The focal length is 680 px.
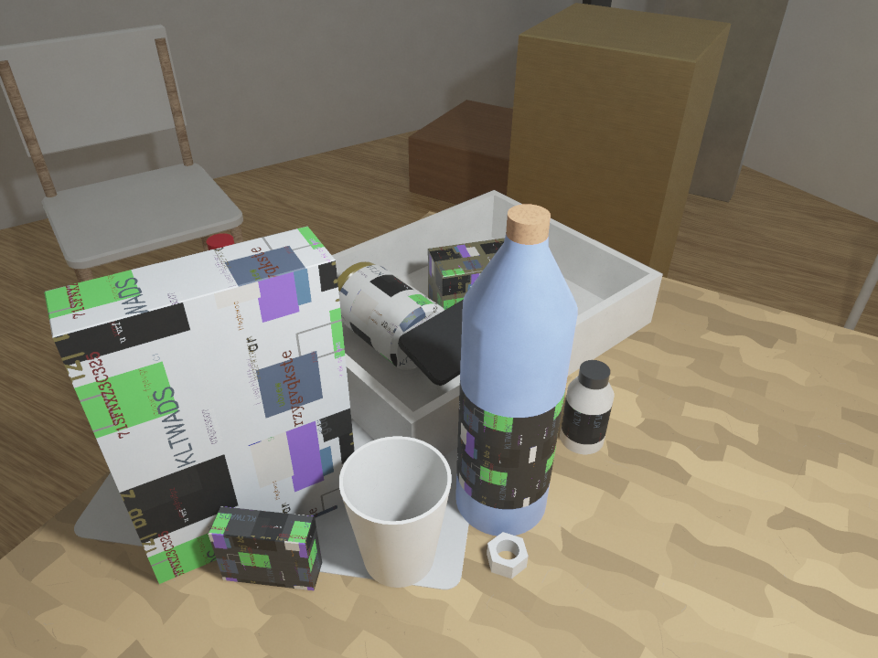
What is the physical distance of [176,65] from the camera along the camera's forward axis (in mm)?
2691

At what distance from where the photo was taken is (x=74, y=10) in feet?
7.920

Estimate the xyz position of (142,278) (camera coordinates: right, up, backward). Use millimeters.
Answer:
(-207, 35, -476)

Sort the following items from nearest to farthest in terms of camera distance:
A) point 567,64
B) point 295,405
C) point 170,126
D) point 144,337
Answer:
1. point 144,337
2. point 295,405
3. point 567,64
4. point 170,126

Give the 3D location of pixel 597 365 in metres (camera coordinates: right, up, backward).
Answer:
(0.158, -0.036, -0.679)

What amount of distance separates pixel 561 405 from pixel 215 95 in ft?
8.854

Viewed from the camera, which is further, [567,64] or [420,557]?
[567,64]

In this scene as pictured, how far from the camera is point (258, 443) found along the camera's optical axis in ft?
1.835

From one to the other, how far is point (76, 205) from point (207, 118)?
1.160 meters

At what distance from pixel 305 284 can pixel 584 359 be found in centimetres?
42.9

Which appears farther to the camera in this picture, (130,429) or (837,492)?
(837,492)

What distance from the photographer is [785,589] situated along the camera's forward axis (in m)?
0.595

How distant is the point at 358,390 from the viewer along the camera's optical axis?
0.709m

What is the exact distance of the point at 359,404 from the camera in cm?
72.0

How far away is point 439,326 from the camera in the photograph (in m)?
0.768

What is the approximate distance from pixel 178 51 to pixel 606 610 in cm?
273.2

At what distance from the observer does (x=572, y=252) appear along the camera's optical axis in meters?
0.939
